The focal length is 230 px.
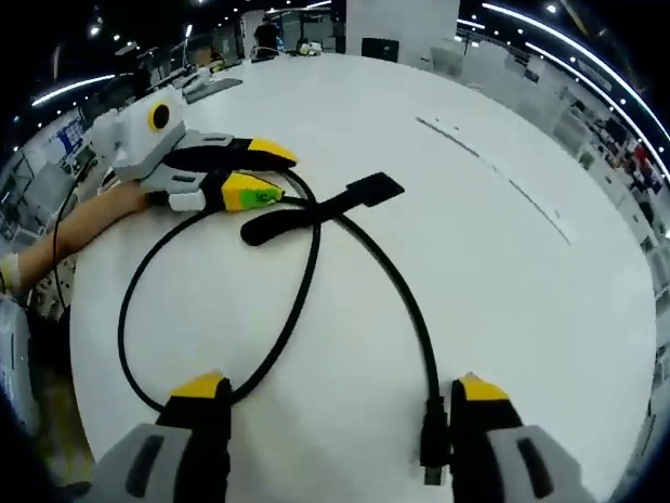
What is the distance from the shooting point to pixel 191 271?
0.157 m

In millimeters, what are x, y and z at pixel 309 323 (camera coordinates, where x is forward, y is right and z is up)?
(133, -16, -44)

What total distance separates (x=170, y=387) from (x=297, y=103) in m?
0.446

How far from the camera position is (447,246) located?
0.165 metres

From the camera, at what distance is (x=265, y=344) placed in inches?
4.95

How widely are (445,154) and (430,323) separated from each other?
0.724 feet

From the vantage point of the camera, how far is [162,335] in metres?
0.125

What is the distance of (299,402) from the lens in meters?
0.106

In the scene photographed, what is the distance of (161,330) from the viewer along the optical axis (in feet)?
0.419

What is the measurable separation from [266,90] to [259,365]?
587mm

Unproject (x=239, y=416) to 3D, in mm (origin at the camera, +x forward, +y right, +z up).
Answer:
(98, -57, -95)

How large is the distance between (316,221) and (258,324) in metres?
0.087

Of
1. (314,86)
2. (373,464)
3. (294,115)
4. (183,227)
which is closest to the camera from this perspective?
(373,464)

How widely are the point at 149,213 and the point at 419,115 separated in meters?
0.427

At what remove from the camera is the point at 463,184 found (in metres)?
0.212

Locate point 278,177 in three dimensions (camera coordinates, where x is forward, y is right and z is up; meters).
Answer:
(0.216, -0.056, 0.075)

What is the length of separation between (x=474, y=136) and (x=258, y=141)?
333 millimetres

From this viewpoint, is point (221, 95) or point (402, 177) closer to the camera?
point (402, 177)

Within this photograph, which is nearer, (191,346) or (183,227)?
(191,346)

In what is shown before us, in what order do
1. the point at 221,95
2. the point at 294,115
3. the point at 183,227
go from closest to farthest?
1. the point at 183,227
2. the point at 294,115
3. the point at 221,95

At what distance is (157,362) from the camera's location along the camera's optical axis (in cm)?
11.3

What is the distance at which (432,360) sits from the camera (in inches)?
4.48
